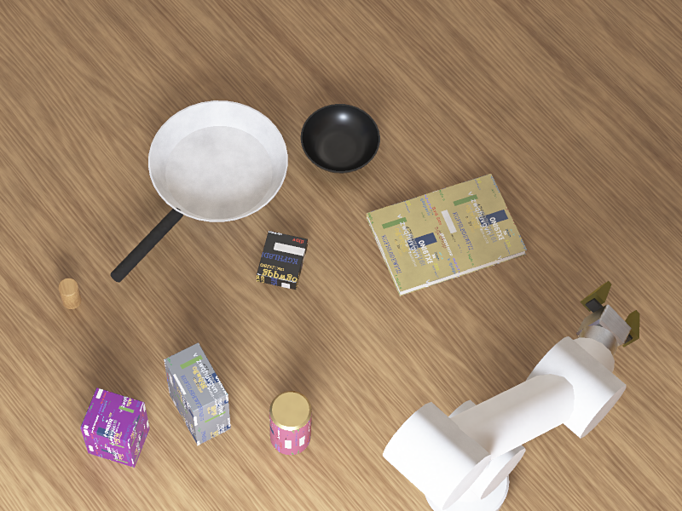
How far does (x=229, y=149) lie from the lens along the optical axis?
2.98 m

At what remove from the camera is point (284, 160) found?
115.52 inches

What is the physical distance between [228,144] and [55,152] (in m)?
0.30

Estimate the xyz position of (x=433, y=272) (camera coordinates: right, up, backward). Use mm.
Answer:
(156, -28, -2872)

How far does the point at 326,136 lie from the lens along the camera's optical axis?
118.09 inches

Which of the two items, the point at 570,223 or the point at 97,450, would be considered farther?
the point at 570,223

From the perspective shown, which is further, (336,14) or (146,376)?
(336,14)

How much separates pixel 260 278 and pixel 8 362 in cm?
43.9

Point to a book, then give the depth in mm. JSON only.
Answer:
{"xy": [446, 234], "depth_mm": 2905}

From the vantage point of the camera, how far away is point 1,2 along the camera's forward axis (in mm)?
3110

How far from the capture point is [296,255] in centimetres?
286.6

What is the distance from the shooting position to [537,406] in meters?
2.42

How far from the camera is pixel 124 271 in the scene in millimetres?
2799

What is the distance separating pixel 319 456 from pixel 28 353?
511mm

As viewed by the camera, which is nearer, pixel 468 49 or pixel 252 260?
pixel 252 260

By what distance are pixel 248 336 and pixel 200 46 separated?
58.1 cm

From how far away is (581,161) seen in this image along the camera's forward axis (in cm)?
299.7

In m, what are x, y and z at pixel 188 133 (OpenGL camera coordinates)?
(-0.268, 0.215, -2.993)
